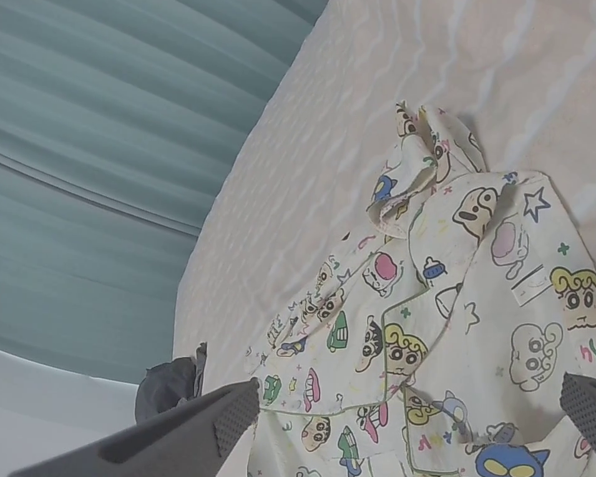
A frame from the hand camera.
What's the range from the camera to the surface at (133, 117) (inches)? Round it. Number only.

57

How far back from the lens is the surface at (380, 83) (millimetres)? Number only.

440

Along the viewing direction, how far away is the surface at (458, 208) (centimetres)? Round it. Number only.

21

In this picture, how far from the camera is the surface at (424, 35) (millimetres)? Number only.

334

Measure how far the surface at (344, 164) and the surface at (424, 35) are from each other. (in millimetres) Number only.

209

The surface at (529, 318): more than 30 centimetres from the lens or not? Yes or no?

no

